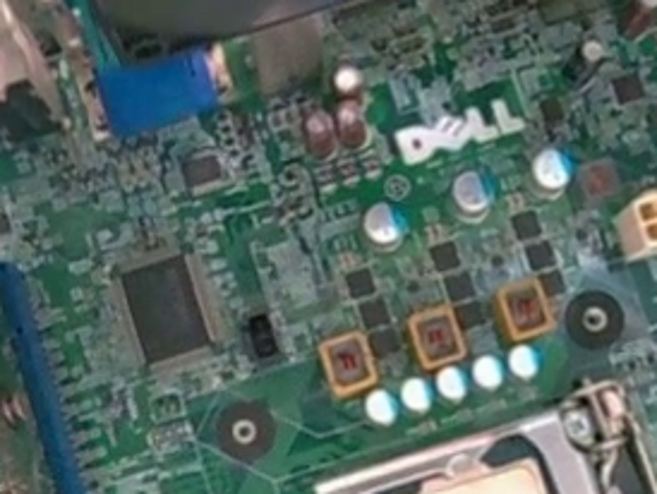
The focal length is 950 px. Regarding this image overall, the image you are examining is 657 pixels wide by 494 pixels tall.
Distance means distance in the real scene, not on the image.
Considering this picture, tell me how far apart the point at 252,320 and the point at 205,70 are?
0.056m

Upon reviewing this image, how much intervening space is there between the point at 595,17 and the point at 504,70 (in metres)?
0.023

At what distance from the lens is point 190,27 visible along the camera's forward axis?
14.9 centimetres

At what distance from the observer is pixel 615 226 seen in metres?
0.203

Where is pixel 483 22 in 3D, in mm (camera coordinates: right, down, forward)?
(33, -48, 215)

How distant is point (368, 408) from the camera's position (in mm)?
189

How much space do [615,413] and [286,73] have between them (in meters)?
0.097

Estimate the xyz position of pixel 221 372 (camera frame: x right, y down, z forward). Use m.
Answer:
(-0.022, 0.026, 0.196)

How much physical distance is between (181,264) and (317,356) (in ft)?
0.113

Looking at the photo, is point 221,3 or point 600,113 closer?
point 221,3

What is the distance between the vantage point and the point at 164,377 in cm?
19.6

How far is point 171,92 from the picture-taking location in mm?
200

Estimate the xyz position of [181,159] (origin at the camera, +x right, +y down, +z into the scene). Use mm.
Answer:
(-32, -18, 207)

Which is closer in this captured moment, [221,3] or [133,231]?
[221,3]

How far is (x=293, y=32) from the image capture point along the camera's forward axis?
0.188 m

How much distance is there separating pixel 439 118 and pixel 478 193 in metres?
0.022

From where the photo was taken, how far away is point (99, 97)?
0.207 metres

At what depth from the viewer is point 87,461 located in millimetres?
192

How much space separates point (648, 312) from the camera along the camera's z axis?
0.654 feet

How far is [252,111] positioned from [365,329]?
0.175 ft

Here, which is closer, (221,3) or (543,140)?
(221,3)
